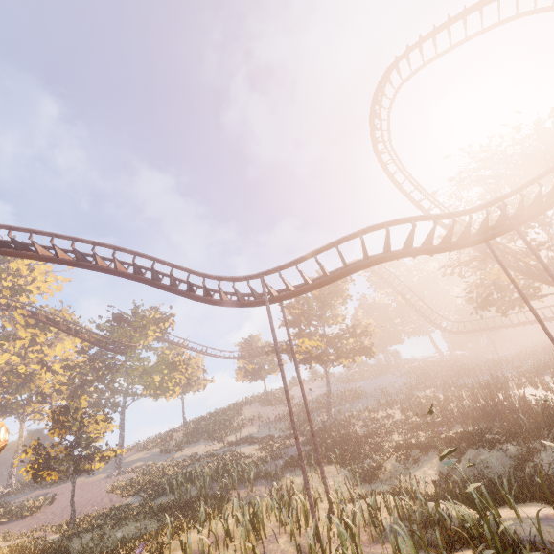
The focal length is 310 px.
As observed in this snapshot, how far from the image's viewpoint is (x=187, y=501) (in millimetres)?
16677

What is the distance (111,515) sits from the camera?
62.6ft

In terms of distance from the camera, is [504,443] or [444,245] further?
[504,443]

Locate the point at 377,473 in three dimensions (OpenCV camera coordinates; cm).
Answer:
(536, 1057, 1654)

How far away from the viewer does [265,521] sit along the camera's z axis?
1193 cm

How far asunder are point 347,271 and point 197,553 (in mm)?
11542

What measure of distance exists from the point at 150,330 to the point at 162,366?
537 cm

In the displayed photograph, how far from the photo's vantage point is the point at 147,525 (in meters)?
15.6

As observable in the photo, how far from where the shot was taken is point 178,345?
53.4 metres

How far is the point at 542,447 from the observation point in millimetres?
12274

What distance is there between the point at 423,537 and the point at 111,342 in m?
38.9

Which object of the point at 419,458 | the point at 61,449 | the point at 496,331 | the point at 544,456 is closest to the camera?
the point at 544,456

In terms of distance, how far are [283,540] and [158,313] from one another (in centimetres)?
4113

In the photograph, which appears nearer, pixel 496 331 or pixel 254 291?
pixel 254 291

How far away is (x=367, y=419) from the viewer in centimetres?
2979

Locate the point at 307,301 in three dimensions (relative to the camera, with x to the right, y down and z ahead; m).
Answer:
(3.23, 2.63, 33.01)

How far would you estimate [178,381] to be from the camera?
39.9 meters

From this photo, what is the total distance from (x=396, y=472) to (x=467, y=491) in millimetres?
12852

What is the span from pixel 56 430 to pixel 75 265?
1213 centimetres

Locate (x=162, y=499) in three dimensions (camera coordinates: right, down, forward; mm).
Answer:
(-7427, 14431, 19831)

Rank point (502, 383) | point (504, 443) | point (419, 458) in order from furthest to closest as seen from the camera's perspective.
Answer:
point (502, 383) → point (419, 458) → point (504, 443)

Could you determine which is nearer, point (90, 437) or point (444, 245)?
point (444, 245)

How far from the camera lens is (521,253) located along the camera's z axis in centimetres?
2190
